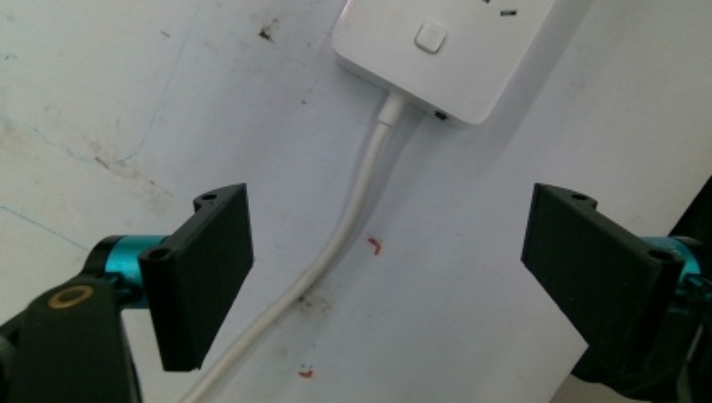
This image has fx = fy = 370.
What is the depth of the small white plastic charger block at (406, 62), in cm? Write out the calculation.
Real size ≈ 8.4 cm
Edges: (343, 62), (519, 62)
Size in the image = 519 - 343 = 176 px
Depth = focal length · real size / size in the image = 370 · 8.4 / 176 = 17.7 cm
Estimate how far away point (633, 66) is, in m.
0.197
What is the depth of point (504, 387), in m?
0.224
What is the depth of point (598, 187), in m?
0.206
